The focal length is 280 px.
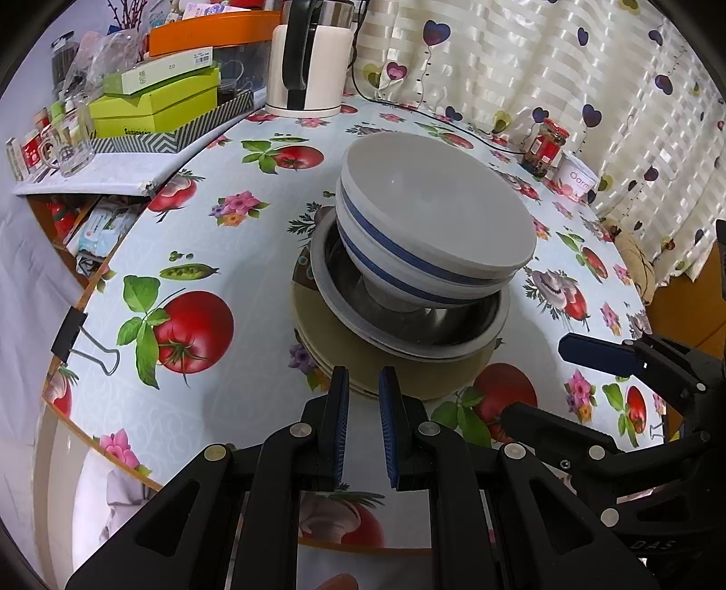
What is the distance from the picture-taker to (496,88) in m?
0.444

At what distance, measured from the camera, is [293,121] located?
0.382 meters

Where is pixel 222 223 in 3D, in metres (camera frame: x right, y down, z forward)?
(-0.131, -0.077, 0.233)

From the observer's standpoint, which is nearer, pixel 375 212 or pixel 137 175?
pixel 375 212

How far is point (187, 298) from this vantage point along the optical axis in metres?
0.188

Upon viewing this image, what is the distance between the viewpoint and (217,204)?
246 mm

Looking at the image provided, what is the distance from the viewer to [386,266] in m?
0.118

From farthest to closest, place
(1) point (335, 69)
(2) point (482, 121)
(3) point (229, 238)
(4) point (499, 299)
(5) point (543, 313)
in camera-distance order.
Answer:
(2) point (482, 121)
(1) point (335, 69)
(5) point (543, 313)
(3) point (229, 238)
(4) point (499, 299)

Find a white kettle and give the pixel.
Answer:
(309, 59)

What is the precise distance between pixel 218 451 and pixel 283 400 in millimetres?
101

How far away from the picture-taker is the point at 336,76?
358 mm

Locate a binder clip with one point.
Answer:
(82,341)

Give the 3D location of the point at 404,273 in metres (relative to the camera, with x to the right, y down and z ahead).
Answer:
(0.018, -0.013, 0.116)

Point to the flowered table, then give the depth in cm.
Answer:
(254,282), 20.7 cm

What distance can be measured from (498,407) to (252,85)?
2.392 feet

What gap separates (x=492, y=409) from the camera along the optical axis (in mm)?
184

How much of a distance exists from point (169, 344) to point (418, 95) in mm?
675

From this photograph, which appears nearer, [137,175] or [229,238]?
[229,238]

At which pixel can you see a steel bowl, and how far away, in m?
(345, 313), 0.134 m

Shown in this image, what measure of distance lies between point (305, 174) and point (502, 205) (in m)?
0.229

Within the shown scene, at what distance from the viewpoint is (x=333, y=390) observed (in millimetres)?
100
